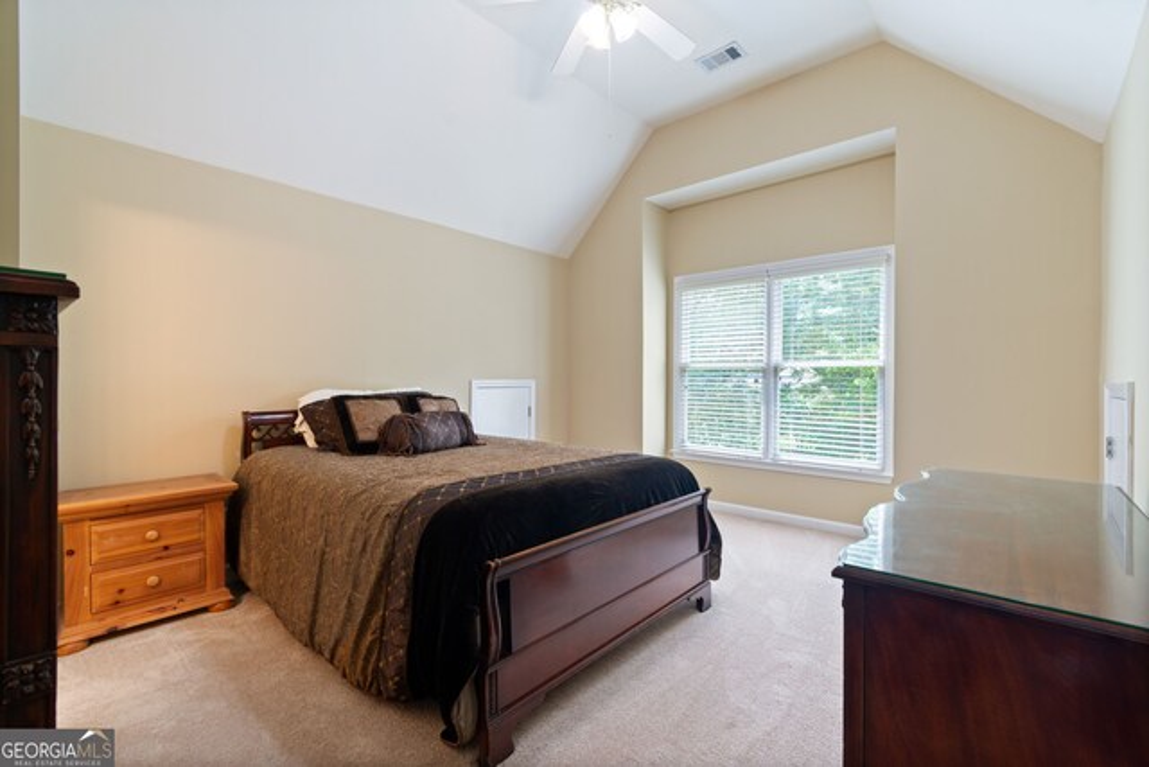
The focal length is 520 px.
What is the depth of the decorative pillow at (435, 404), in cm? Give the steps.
Endpoints: (416, 403), (458, 403)
True size ≈ 29.5 cm
Apparent size = 458 - 416 = 42 px
Distance = focal length · true size / apparent size = 520 · 29.5 / 42 = 365.2 cm
